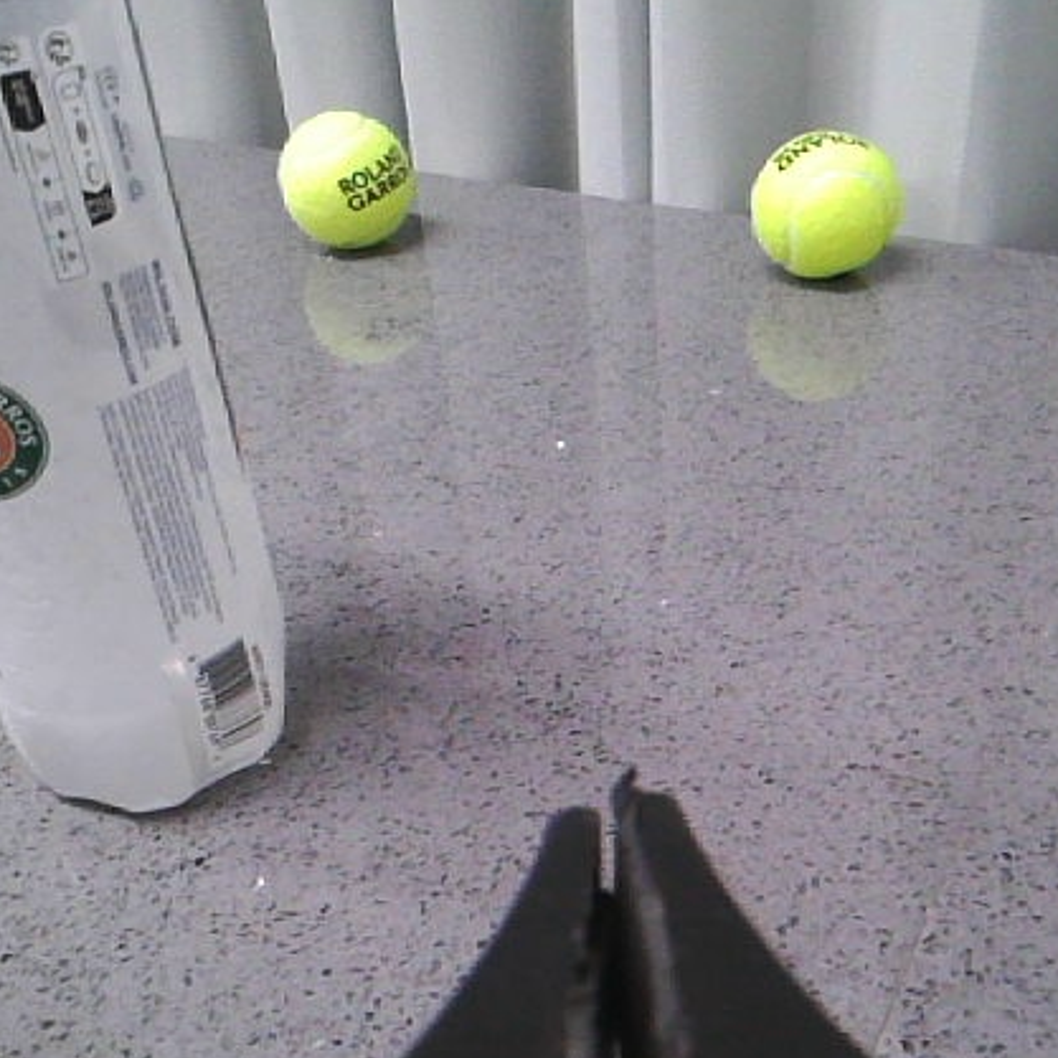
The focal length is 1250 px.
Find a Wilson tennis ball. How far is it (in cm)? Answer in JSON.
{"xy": [343, 166], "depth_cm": 62.3}
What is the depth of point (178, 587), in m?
0.29
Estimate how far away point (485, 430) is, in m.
0.49
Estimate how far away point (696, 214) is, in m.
0.69
